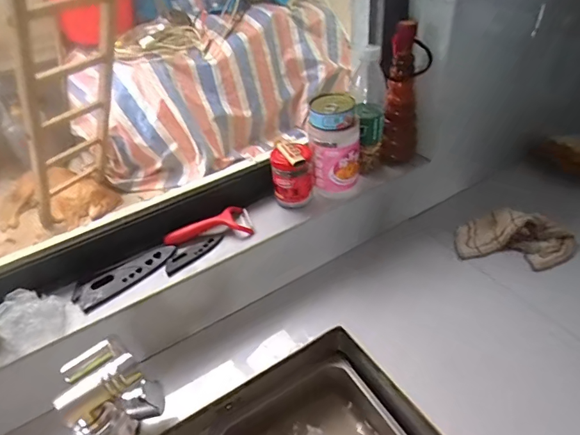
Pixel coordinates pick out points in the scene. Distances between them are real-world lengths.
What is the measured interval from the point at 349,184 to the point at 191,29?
7.722ft

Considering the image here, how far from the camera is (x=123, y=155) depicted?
2.750 metres

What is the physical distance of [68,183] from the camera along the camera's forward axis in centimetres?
257.9

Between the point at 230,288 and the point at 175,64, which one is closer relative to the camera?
the point at 230,288

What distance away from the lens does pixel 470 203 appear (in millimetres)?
896

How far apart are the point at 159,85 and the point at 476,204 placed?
216.1cm

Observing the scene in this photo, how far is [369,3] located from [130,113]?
7.066 feet

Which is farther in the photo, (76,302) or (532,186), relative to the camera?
(532,186)

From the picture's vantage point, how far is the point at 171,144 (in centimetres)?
275.7

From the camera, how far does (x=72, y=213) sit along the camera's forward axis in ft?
8.545

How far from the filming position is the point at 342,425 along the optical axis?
0.694m

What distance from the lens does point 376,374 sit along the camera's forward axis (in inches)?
25.63

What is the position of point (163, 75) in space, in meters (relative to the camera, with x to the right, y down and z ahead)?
(-0.768, -0.865, 2.522)

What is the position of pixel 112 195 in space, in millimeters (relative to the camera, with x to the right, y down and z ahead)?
(-1144, -142, 2676)

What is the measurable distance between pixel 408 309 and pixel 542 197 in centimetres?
40.6

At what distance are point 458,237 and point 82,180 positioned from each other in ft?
7.822

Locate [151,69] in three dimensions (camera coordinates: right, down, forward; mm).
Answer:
(-826, -883, 2471)

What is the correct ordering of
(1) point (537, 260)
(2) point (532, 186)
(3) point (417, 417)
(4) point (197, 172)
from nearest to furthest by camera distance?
(3) point (417, 417) < (1) point (537, 260) < (2) point (532, 186) < (4) point (197, 172)

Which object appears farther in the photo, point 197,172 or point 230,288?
point 197,172

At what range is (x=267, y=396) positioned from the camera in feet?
2.139

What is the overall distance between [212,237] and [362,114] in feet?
1.104

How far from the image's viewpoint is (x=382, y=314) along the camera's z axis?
79.4 cm

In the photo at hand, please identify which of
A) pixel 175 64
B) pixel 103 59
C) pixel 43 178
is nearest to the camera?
pixel 103 59
